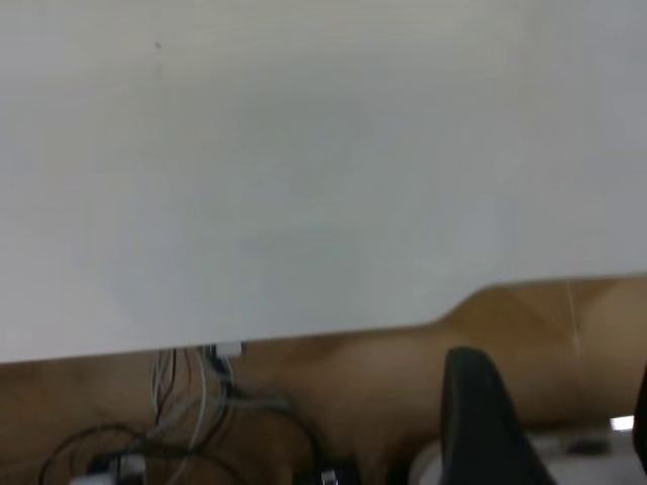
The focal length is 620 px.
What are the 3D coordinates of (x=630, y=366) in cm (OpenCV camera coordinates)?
(54.9, 21.4, 114.5)

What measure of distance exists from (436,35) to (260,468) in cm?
91.2

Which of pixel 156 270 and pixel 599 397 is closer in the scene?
pixel 156 270

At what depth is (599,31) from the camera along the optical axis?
19.29 inches

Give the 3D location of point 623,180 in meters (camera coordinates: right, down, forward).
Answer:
(0.222, -0.053, 0.474)

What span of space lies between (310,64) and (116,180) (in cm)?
17.6

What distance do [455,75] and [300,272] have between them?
0.196 metres

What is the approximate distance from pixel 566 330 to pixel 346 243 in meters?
0.811

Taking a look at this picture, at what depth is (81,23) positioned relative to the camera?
0.496 meters

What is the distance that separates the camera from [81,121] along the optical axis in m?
0.486

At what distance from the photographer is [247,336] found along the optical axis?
0.461m

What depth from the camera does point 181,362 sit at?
117.4cm

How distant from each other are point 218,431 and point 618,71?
37.04 inches

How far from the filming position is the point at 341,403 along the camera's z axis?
1163 millimetres

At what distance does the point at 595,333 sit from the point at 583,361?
5.5 centimetres

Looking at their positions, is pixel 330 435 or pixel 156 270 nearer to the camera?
pixel 156 270

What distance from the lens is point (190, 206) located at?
0.476m

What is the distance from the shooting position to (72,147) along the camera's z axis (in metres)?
0.483

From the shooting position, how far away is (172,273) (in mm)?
469

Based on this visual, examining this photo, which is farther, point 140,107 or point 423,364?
point 423,364

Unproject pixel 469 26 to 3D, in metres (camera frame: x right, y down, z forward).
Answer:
(0.110, -0.176, 0.492)
